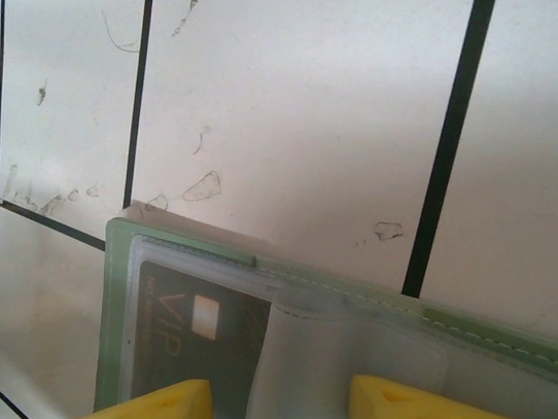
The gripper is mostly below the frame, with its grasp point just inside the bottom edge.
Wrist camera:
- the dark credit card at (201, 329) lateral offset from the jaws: 2 cm left
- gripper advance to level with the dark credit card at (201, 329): 2 cm
